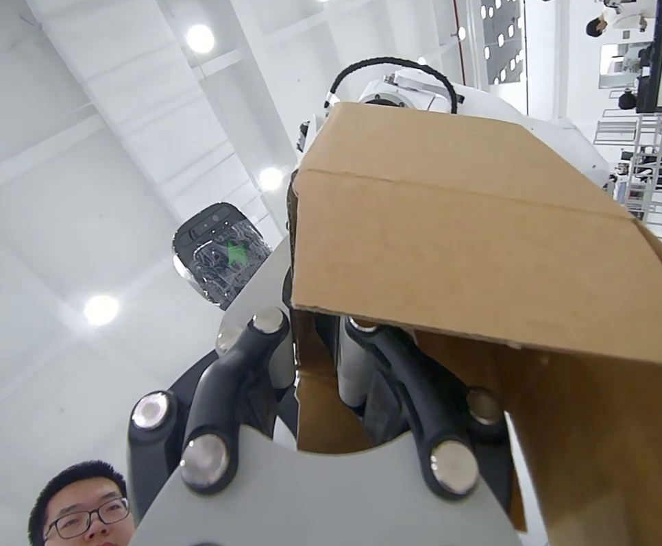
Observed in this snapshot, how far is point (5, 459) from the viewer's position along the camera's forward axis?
3.313m

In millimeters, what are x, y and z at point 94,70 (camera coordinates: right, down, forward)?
(-2058, -1730, 2640)

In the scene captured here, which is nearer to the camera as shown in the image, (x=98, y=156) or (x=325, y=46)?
(x=98, y=156)

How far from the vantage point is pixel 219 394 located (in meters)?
0.074

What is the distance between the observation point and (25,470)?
345.2 cm

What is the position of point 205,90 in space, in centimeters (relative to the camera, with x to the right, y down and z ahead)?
(-134.2, -189.7, 329.3)

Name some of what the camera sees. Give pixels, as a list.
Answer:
- carton (460, 232)

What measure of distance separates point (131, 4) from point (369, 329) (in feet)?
13.081

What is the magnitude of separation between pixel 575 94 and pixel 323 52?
4.676 metres

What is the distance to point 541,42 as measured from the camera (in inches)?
201.87

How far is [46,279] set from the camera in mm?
3148

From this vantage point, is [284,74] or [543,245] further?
[284,74]

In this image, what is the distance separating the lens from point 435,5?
5.231 meters

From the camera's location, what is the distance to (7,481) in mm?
3359

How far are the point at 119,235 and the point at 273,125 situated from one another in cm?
202.1

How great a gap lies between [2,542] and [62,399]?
1.735m

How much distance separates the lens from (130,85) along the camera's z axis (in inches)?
110.34

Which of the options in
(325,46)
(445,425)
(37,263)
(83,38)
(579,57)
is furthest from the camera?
(579,57)
